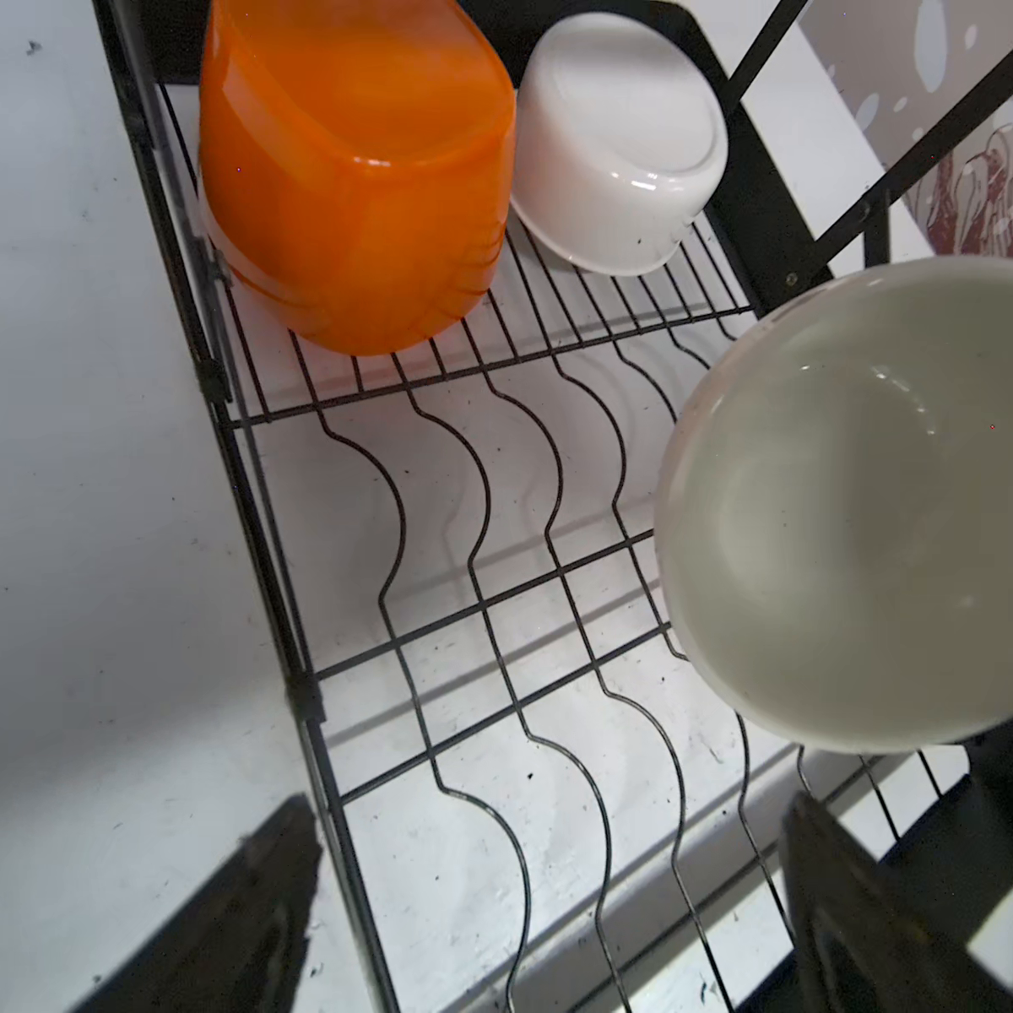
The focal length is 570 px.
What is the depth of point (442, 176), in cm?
18.0
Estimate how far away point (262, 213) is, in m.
0.188
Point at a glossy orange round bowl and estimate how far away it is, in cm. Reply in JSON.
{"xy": [354, 96], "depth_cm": 17.0}
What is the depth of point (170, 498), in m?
0.212
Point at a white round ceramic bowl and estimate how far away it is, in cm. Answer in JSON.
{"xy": [883, 588], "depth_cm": 17.3}
